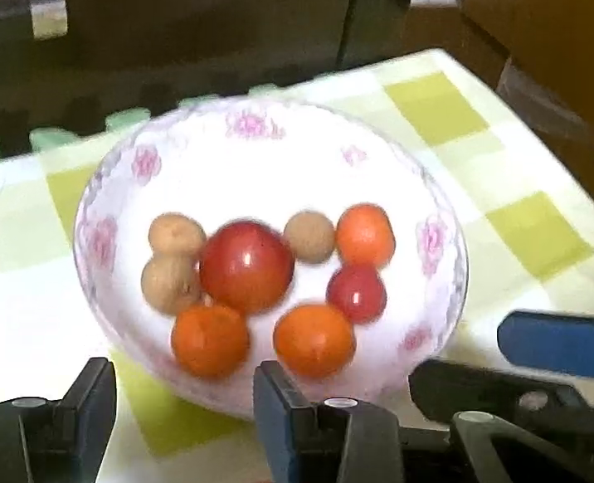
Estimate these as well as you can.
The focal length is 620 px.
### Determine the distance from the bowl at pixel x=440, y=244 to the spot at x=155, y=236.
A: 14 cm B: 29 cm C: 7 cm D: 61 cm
A

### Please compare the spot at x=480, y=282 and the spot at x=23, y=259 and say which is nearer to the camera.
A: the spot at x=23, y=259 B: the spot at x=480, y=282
A

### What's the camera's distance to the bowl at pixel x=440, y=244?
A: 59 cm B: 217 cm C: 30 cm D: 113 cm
C

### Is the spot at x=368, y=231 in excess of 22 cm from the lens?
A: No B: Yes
B

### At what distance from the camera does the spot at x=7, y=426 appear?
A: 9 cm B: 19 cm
A

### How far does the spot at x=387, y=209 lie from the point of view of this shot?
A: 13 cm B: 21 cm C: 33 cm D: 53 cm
C

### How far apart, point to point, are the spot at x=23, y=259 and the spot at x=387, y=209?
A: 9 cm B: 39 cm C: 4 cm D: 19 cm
D

